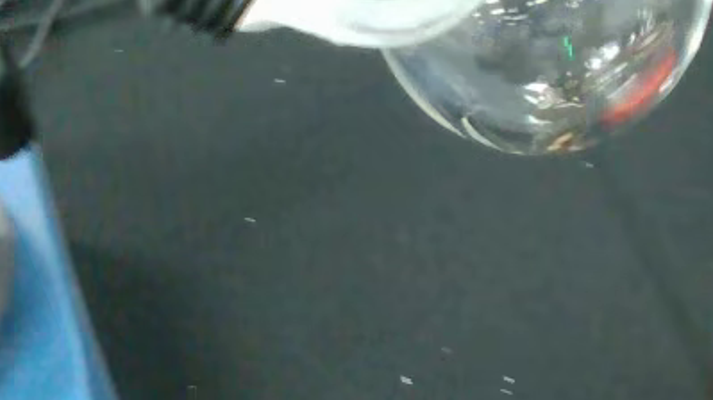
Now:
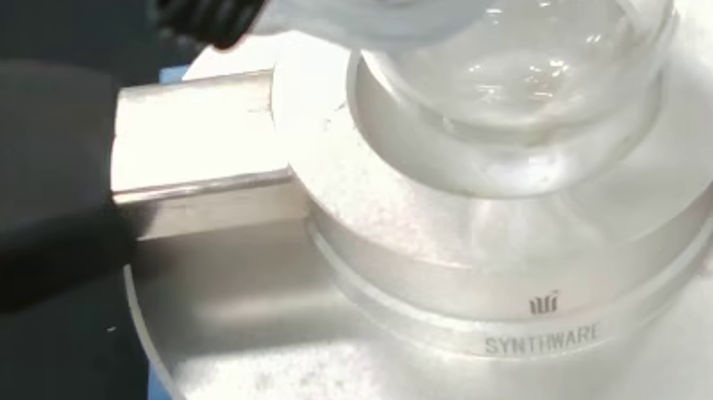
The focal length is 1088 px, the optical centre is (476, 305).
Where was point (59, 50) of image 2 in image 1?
out of view
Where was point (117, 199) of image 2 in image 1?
out of view
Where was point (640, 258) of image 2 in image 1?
out of view
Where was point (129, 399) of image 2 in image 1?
out of view
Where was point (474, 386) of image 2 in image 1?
out of view
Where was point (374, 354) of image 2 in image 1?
out of view
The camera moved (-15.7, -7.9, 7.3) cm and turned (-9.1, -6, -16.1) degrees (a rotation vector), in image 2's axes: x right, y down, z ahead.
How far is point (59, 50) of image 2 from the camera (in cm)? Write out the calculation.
In image 1: out of view, so can't triangulate
Depth ~ 36.0 cm
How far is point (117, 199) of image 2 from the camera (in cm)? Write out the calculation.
In image 1: out of view, so can't triangulate
Depth ~ 17.7 cm
